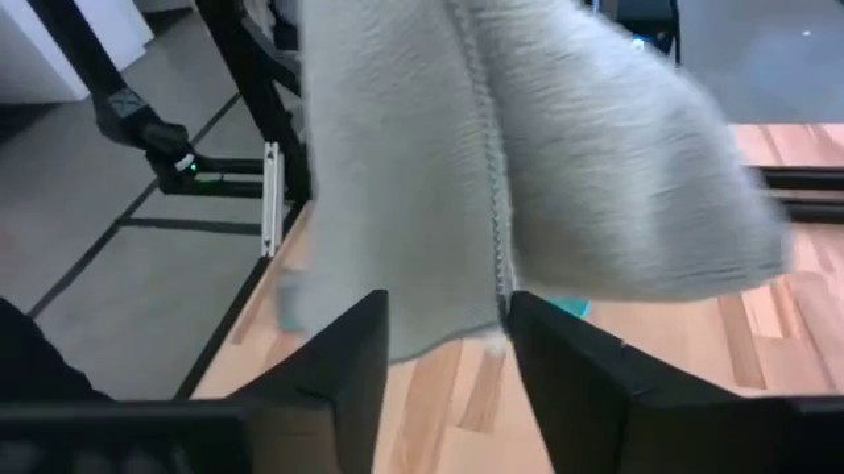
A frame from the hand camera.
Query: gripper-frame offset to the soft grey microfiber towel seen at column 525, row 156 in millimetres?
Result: Right by 18 mm, up by 35 mm and forward by 21 mm.
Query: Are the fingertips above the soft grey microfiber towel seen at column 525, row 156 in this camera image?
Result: No.
